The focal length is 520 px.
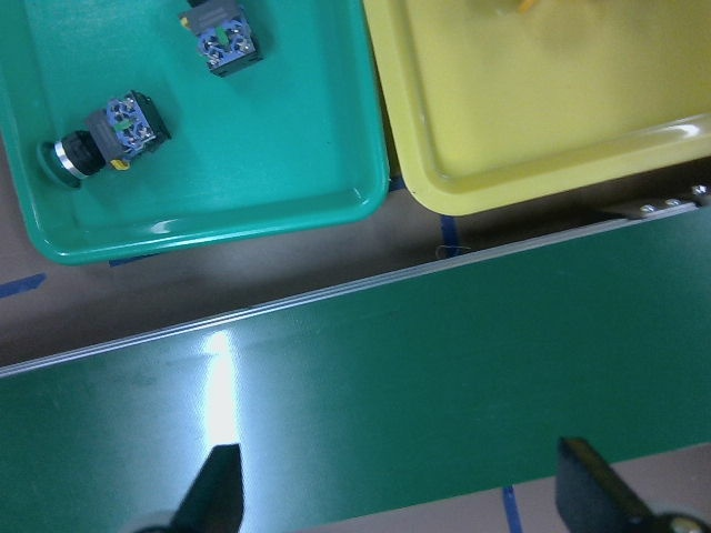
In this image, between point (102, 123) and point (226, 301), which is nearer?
point (102, 123)

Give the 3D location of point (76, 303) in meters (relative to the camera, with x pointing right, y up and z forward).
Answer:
(-0.214, -0.028, 0.392)

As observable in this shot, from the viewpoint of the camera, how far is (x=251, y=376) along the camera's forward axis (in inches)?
12.91

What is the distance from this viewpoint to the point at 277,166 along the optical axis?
14.36 inches

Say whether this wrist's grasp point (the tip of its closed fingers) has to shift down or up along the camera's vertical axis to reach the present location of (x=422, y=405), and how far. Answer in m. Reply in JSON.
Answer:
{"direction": "down", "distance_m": 0.031}

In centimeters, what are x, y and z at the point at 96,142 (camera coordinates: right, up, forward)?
(-17.2, 8.1, 33.9)

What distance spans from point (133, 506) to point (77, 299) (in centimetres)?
15.7

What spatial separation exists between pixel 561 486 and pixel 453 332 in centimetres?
17.7

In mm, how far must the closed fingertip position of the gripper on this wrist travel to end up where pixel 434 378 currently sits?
169

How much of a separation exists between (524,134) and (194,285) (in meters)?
0.261

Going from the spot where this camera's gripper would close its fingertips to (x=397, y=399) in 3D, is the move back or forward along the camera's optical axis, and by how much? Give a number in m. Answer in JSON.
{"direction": "forward", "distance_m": 0.168}

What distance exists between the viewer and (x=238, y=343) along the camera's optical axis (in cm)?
32.4

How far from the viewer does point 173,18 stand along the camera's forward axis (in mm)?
349

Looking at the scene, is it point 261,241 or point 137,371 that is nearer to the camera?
point 137,371

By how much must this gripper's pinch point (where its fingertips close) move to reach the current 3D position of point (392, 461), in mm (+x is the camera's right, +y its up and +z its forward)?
(11, -69, 176)

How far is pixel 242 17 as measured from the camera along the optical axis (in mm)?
325

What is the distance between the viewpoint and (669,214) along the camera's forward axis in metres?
0.299

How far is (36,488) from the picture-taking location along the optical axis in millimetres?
341

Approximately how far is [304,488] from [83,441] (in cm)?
14.8

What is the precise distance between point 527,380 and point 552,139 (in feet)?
0.540

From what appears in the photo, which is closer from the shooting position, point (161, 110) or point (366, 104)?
point (366, 104)

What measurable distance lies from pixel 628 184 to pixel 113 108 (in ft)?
1.156

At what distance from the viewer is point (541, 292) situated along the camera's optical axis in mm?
311

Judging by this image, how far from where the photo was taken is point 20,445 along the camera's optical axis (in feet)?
1.102

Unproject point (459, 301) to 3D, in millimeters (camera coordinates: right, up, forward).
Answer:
(62, -21, 314)
